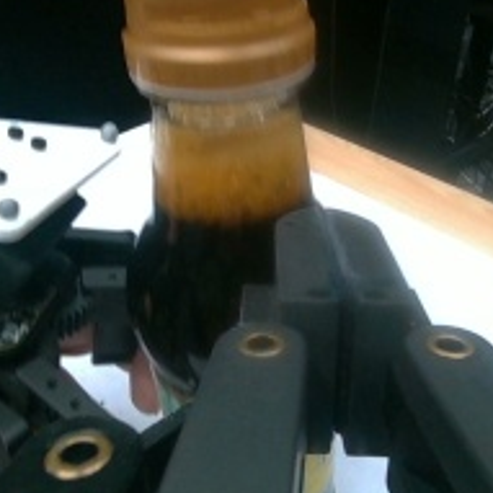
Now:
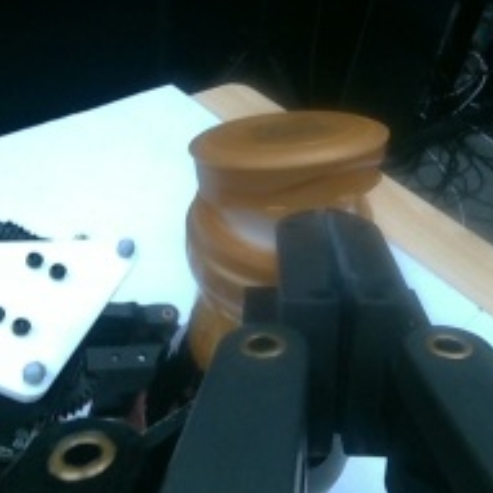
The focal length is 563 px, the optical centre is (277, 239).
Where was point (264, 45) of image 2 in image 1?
hidden
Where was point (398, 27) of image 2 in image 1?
[413, 54]
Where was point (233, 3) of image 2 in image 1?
hidden
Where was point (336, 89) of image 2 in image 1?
[360, 122]
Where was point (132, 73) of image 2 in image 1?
hidden
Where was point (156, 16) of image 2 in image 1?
hidden
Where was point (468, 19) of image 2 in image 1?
[483, 40]
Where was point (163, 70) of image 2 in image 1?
hidden
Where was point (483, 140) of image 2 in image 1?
out of view
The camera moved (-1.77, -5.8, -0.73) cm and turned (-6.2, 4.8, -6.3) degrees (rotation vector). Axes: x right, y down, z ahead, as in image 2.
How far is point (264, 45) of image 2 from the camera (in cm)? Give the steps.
Same point in image 1: hidden, so can't triangulate
Depth: about 145.9 cm
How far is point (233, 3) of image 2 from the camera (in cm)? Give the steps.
Same point in image 1: hidden, so can't triangulate
Depth: about 138.9 cm
